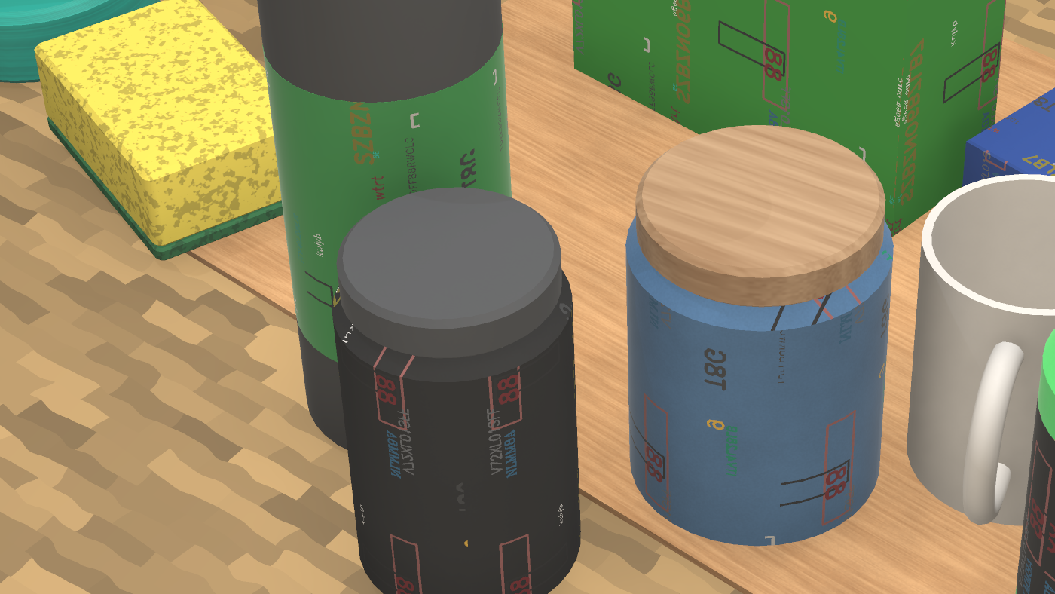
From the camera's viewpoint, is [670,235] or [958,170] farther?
[958,170]

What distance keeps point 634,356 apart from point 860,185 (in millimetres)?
91

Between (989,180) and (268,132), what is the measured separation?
0.278 meters

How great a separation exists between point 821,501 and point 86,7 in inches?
15.79

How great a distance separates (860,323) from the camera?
2.625ft

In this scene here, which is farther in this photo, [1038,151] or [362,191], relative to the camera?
[1038,151]

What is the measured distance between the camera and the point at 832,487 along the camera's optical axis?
2.746 feet

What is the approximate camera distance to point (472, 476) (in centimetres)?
78.9

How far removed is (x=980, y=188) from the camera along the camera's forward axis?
85.0 cm

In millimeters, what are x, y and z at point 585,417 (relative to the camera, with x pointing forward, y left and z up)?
(905, -20, -42)

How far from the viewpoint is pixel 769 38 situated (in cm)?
97.0

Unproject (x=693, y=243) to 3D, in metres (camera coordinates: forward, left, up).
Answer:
(0.789, -0.050, 0.016)

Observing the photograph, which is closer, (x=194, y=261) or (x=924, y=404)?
(x=924, y=404)

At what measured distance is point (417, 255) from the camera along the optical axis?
0.779m

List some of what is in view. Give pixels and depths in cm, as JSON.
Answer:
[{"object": "mug", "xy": [982, 343], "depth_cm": 81.3}]

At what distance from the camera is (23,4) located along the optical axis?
106.3cm

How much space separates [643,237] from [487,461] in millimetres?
84

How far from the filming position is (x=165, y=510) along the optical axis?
2.890ft
